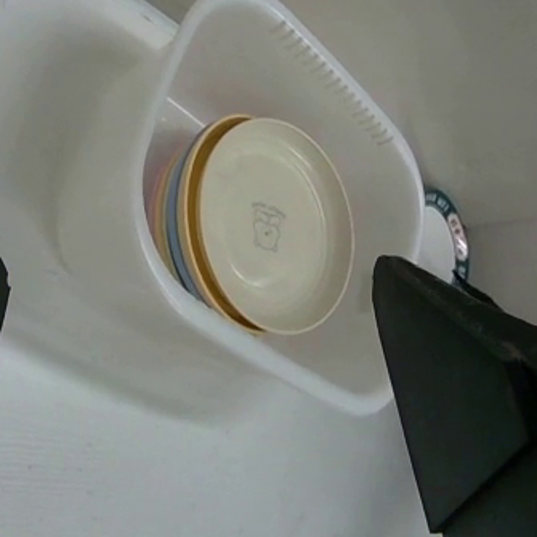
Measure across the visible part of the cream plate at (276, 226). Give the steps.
Actual size ≈ 19.9 cm
Edge pixels: (277, 121), (277, 332)
Apparent size = 332 - 121 = 211 px
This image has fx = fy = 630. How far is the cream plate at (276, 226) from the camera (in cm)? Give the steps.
Distance = focal length * actual size / apparent size = 630 * 19.9 / 211 = 59.4 cm
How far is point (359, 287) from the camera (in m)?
0.642
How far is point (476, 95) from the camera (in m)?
0.715
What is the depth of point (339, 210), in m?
0.640
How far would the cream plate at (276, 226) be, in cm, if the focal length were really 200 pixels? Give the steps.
Distance = focal length * actual size / apparent size = 200 * 19.9 / 211 = 18.9 cm
